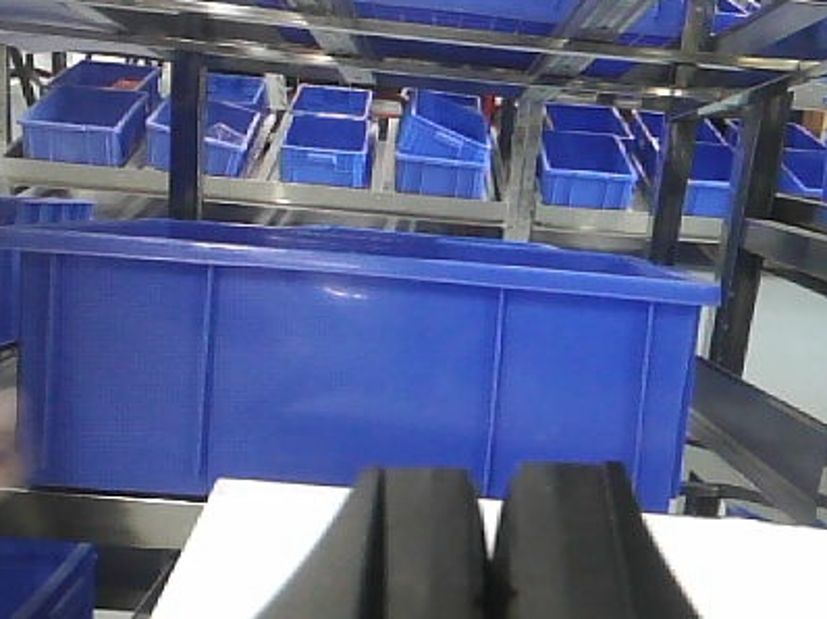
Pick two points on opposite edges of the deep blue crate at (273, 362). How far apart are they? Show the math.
Actual span ~ 43.3 cm
Endpoints: (24, 350), (690, 383)
Span in pixels = sqrt((690 - 24)**2 + (383 - 350)**2) = 667 px
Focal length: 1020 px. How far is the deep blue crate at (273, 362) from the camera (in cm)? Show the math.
Depth = focal length * actual span / span in pixels = 1020 * 43.3 / 667 = 66.2 cm
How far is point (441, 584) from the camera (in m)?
0.09
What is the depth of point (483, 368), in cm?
66.9
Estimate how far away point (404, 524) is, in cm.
10.1
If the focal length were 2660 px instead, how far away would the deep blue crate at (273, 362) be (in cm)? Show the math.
Depth = focal length * actual span / span in pixels = 2660 * 43.3 / 667 = 172.7 cm
